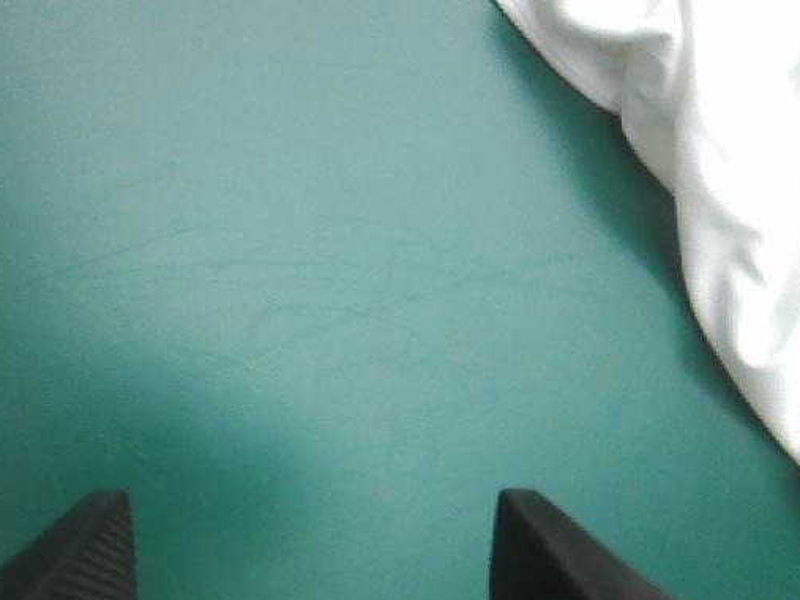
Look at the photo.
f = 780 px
how far ahead of the gripper tips is the cloth seen at (x=714, y=82) along its axis
Tell me briefly. 0.156 metres.
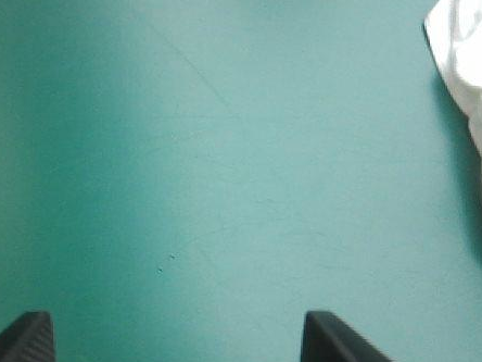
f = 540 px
how far ahead of the gripper tips is the cloth seen at (x=476, y=27) along its axis
Tell me briefly. 0.361 metres.
